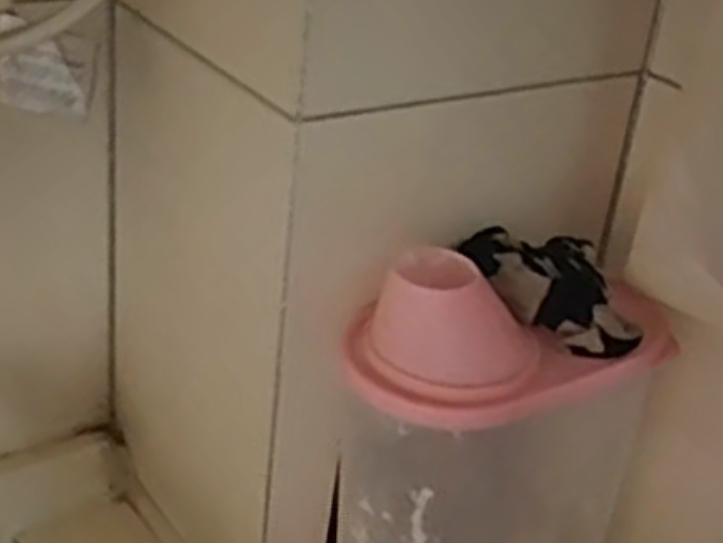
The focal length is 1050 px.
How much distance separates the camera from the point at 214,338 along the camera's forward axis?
604 millimetres

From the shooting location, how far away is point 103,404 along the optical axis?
69.4 centimetres

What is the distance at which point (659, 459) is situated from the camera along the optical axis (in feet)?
1.946

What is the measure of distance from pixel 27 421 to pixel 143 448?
73mm

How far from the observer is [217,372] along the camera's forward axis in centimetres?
60.8

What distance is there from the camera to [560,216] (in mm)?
595

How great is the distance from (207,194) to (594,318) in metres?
0.221

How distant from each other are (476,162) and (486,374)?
177mm

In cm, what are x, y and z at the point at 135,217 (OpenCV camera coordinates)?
(-13.1, -3.2, 61.7)

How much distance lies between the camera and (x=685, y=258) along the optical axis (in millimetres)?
481

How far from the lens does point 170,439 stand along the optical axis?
64.2cm

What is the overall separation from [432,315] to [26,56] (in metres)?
0.210

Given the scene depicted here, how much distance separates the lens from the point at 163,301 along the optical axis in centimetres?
62.2

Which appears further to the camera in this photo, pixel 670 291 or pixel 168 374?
pixel 168 374

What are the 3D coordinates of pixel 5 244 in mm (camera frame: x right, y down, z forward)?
(-197, -15, 592)

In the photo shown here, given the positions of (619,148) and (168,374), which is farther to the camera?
(168,374)

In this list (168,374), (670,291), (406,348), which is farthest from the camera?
(168,374)

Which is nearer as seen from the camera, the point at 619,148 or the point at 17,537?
the point at 619,148

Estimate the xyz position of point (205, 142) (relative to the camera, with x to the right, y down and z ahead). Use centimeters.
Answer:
(-8.2, -6.8, 55.5)

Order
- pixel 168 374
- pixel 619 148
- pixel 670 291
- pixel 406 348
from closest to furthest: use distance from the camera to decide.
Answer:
pixel 406 348
pixel 670 291
pixel 619 148
pixel 168 374

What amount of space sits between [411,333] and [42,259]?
0.875 ft

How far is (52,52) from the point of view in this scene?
0.464 metres

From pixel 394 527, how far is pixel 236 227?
18.5cm
